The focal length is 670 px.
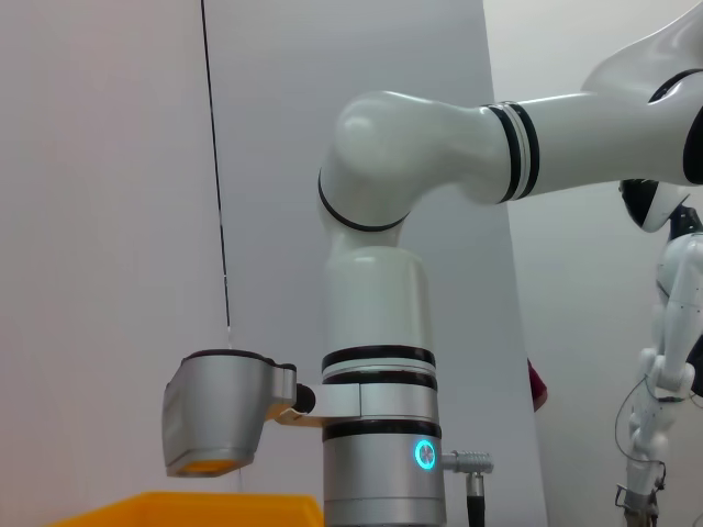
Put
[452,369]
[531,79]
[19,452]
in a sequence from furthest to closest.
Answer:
[531,79]
[452,369]
[19,452]

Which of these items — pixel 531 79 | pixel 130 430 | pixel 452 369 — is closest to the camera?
pixel 130 430

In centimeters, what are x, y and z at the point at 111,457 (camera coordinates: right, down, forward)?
(-23.9, 19.6, 69.2)

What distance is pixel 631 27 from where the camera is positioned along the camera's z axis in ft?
7.820

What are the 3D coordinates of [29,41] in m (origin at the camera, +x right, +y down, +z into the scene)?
(-0.299, -0.215, 0.642)

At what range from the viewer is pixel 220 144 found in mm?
970

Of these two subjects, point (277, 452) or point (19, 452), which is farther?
point (277, 452)

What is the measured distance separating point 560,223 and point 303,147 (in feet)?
5.955

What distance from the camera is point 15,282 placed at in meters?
0.594

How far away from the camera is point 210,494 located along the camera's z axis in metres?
0.584

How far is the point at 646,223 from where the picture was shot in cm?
204.7

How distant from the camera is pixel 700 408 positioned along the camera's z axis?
2.304m

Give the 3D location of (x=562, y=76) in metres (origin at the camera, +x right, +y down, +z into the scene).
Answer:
(0.780, -0.680, 2.410)

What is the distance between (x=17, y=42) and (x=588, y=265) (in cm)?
224.2

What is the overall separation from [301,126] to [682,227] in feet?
4.846

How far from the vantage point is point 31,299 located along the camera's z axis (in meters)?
0.610

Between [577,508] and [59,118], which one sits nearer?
[59,118]

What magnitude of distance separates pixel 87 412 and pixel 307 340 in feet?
1.070

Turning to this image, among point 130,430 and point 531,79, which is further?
point 531,79

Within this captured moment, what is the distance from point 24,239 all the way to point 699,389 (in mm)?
1805

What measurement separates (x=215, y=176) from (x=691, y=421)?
6.643 ft

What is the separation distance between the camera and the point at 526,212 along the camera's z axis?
8.375ft

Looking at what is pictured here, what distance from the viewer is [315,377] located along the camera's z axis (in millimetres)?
912
